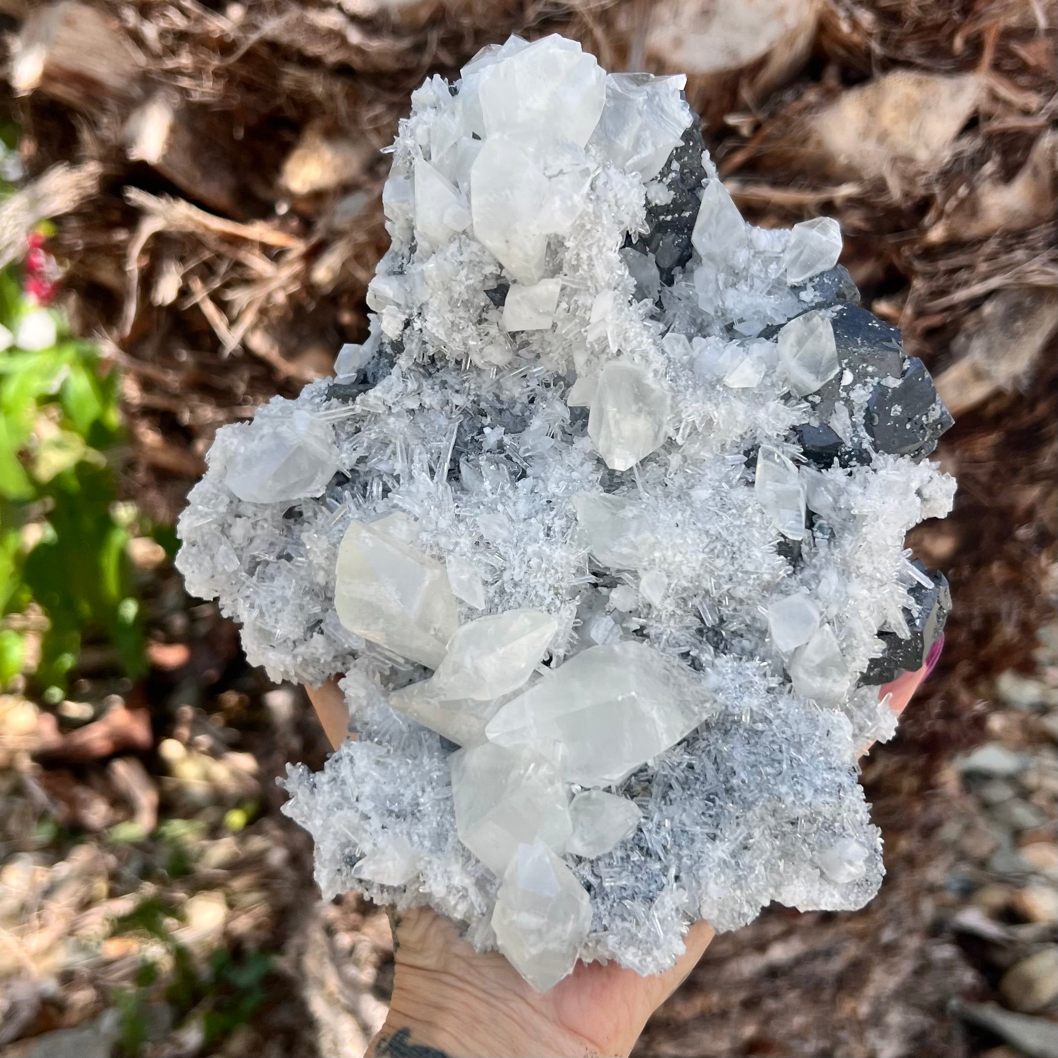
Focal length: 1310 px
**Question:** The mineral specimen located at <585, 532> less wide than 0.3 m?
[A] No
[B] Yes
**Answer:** B

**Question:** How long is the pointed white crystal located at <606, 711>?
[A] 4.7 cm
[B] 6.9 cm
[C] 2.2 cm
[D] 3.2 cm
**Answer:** A

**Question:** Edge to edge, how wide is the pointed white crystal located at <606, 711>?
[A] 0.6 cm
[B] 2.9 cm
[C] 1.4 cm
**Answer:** B

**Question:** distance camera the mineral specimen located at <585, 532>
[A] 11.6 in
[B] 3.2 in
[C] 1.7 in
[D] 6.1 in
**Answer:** A

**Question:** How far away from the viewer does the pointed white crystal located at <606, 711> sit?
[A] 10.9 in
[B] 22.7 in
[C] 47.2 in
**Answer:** A

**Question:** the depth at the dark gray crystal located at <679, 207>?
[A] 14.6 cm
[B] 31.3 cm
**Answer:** B

